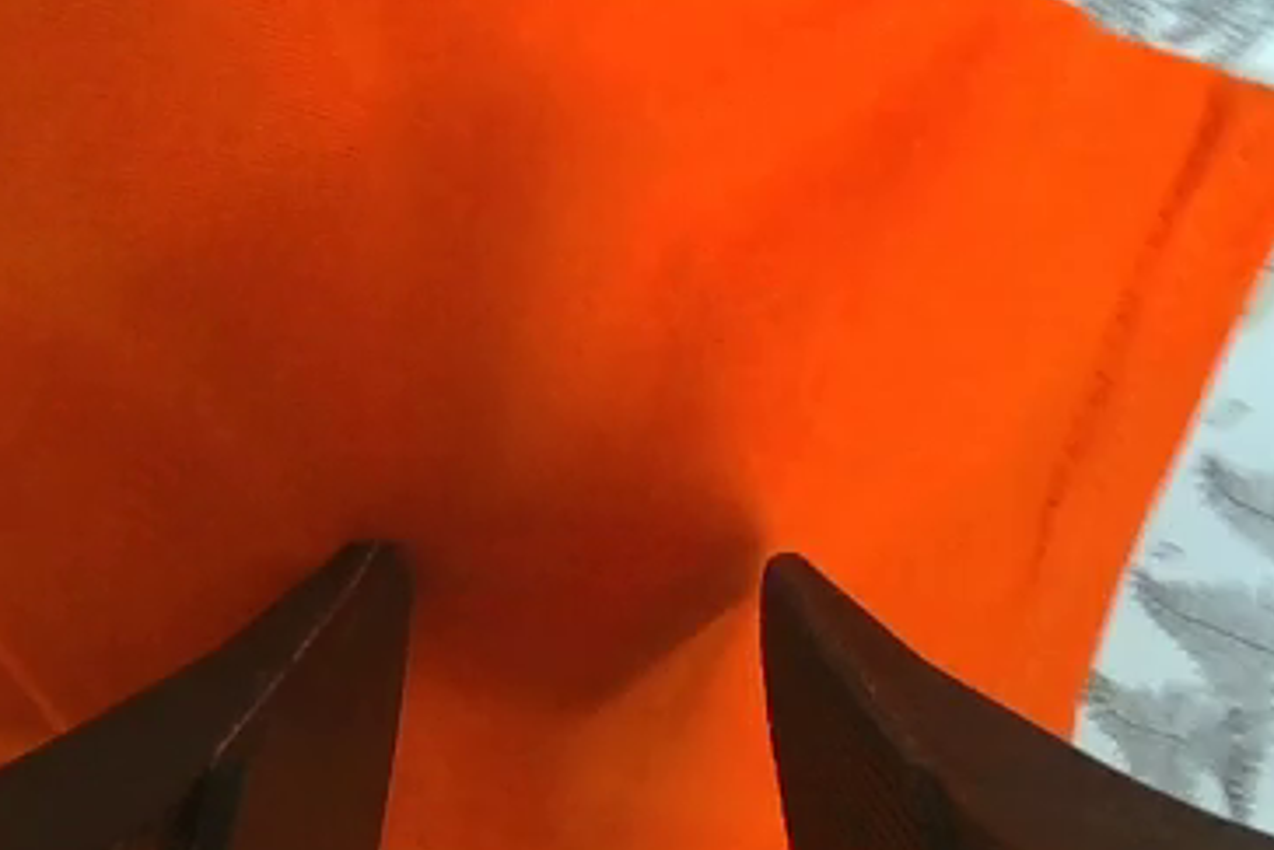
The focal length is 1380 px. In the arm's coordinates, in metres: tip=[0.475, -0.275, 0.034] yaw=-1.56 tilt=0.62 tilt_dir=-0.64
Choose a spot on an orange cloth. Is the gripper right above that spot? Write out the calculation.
Orange cloth: at (180, 75)
Where the gripper would land: (545, 545)
Error right in the picture: about -0.033 m
Error up in the picture: about 0.054 m
Picture right, in the arm's axes = (cos(yaw), sin(yaw)) = (cos(-1.56), sin(-1.56)) = (0.011, -1.000)
Picture up, in the arm's axes = (-sin(yaw), cos(yaw)) = (1.000, 0.011)
Move = error right * picture right + error up * picture up = -0.033 * (0.011, -1.000) + 0.054 * (1.000, 0.011) = (0.054, 0.034) m
Target = tip + move = (0.475, -0.275) + (0.054, 0.034) = (0.529, -0.241) m
Distance to move = sqrt(0.054^2 + 0.034^2) = 0.064 m
Lined up (within 0.02 m)? 0.064 >= 0.02, so no
